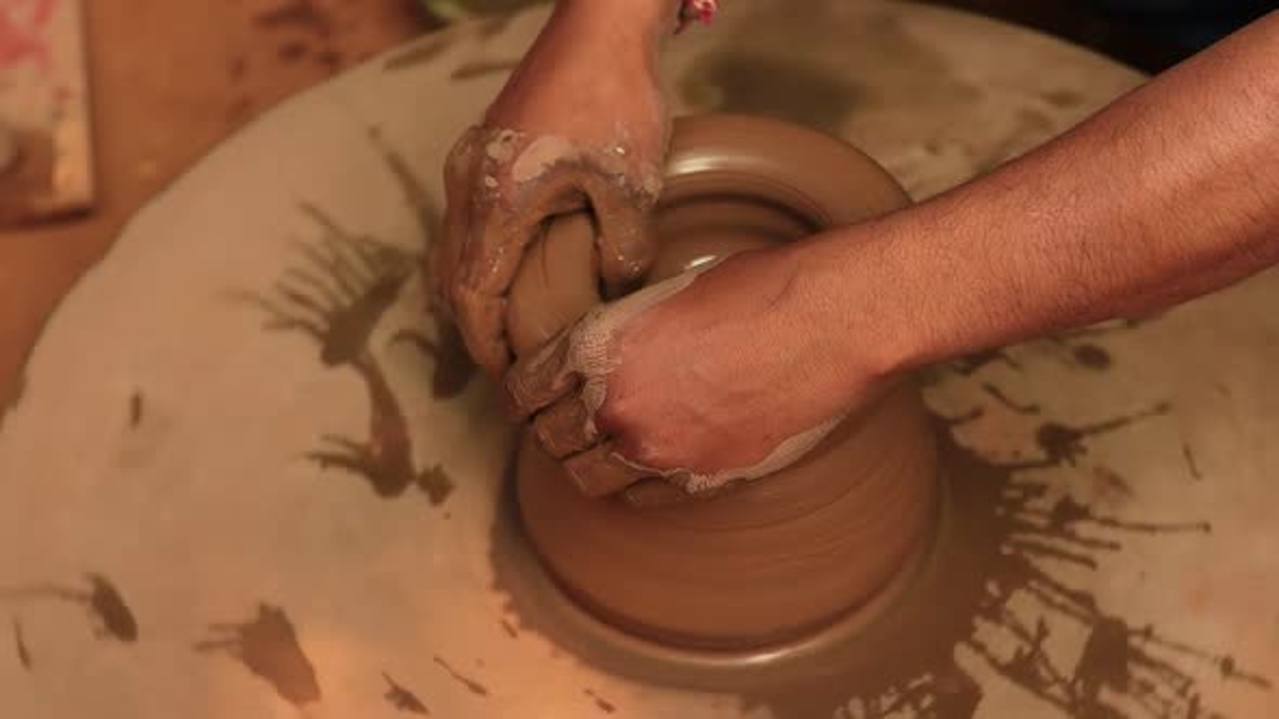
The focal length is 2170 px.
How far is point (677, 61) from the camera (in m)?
1.019
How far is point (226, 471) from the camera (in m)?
0.870
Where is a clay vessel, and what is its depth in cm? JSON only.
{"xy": [772, 518], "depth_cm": 79.5}
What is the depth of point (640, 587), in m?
0.822
